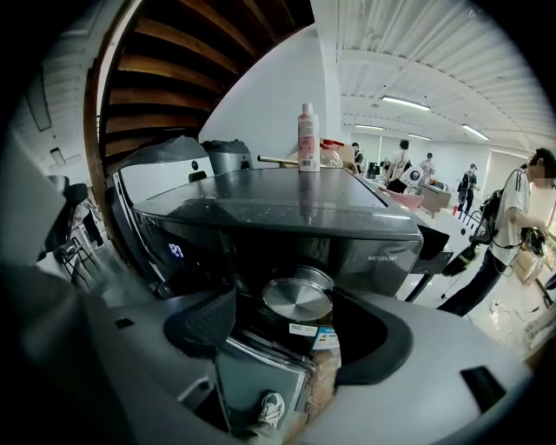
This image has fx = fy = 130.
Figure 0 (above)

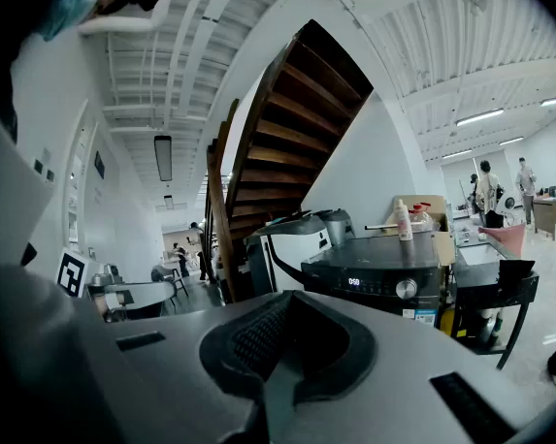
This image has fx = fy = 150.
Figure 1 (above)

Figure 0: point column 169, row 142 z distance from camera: 46.2 centimeters
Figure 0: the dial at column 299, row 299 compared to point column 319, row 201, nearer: the dial at column 299, row 299
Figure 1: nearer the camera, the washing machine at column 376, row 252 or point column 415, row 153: the washing machine at column 376, row 252
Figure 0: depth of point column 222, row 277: 14.5 centimeters
